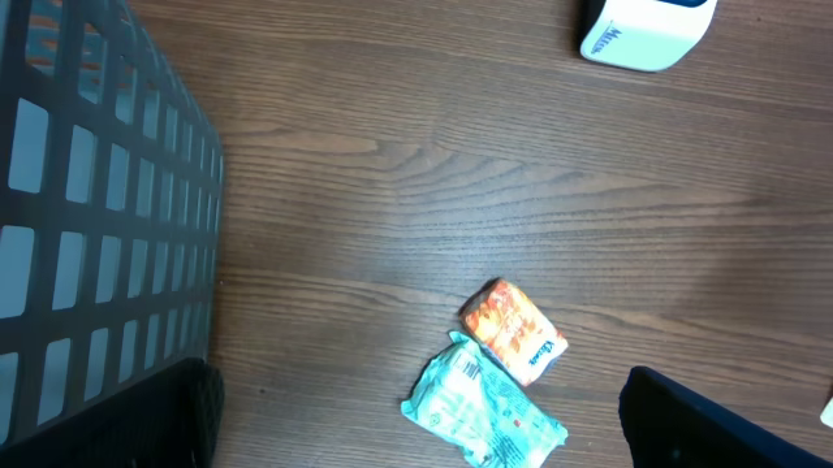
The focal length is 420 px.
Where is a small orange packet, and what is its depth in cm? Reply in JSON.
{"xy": [504, 320], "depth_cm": 33.8}
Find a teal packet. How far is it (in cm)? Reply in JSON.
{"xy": [470, 404], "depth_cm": 33.6}
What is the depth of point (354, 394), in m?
0.351
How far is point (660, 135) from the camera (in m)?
0.392
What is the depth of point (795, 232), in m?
0.397
